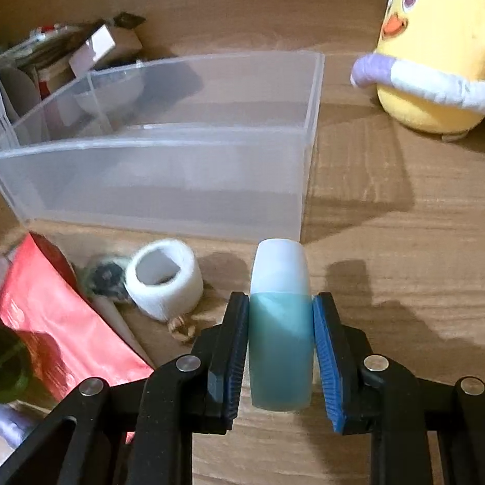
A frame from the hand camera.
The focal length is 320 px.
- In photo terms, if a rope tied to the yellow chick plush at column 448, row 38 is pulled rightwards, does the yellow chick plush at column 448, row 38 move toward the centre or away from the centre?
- Away from the centre
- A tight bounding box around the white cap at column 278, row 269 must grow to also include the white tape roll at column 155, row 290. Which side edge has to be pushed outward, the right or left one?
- Left
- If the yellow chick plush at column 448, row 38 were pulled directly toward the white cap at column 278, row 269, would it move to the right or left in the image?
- Left
